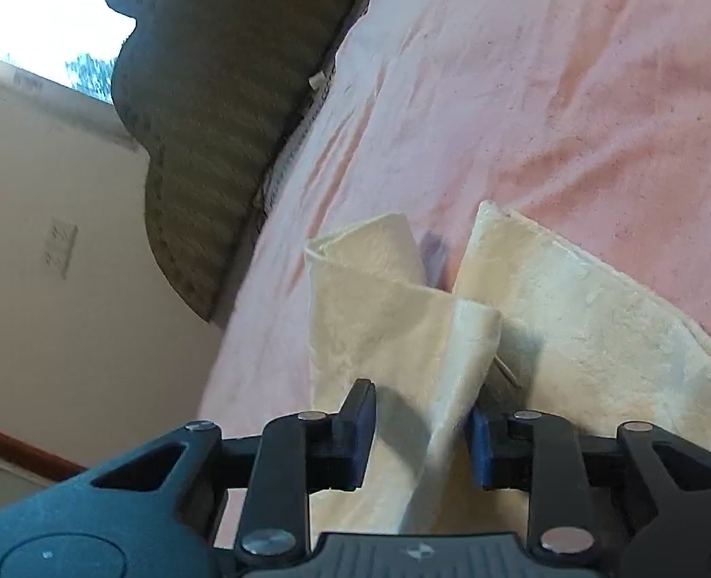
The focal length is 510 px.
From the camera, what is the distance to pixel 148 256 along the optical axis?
143.6 cm

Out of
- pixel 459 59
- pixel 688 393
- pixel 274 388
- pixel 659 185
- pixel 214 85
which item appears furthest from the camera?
pixel 214 85

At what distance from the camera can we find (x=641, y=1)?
0.137 meters

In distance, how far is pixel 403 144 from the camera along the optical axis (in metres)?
0.309

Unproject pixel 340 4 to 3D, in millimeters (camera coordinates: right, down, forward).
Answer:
(-63, -801, 1284)

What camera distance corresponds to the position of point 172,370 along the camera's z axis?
1564 millimetres

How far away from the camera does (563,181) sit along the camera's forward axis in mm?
153

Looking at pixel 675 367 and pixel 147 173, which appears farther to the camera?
pixel 147 173

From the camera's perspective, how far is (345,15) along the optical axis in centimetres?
129.9

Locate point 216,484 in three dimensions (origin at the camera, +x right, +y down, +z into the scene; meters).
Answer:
(-0.026, 0.035, 0.084)

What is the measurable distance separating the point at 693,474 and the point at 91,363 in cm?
172.2

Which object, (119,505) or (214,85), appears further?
(214,85)

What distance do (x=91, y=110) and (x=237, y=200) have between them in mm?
541

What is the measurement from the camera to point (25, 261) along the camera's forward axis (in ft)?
4.490

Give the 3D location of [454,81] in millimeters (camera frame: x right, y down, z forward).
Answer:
(54, -119, 270)

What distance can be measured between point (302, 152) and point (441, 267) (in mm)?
501

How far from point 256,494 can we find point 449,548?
0.097ft

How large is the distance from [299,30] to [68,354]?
122.6cm

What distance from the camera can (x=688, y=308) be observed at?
0.096 meters

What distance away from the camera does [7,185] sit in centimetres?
129.7

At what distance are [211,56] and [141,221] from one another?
1.670 ft

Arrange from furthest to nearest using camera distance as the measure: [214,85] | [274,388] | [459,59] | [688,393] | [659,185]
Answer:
[214,85] → [274,388] → [459,59] → [659,185] → [688,393]

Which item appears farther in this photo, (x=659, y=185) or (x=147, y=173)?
(x=147, y=173)
